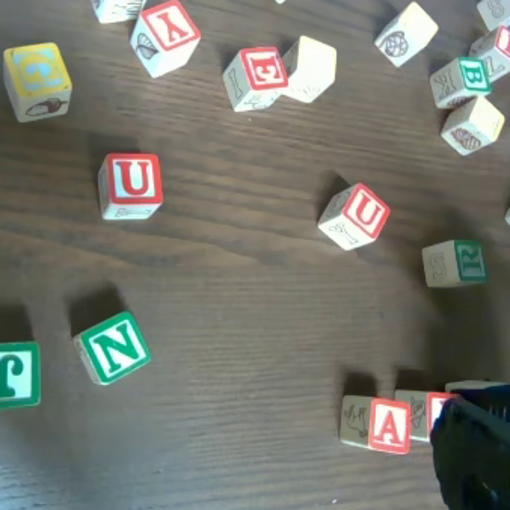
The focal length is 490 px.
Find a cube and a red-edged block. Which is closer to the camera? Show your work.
Cube: at (35, 71), depth ~ 27.0 cm
Red-edged block: at (391, 412), depth ~ 30.0 cm
Comparison: 27.0 < 30.0
Closer to the camera: cube
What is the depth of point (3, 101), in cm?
29.2
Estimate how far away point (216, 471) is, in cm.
28.8
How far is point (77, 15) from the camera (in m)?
0.320
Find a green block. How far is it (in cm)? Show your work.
Position in the image: (113, 346)
Endpoints: (85, 363), (142, 335)
Apparent size = sqrt((142 - 85)**2 + (363 - 335)**2) = 64 px
Physical size ~ 3.2 cm
Distance = focal length * physical size / apparent size = 490 * 3.2 / 64 = 24.5 cm
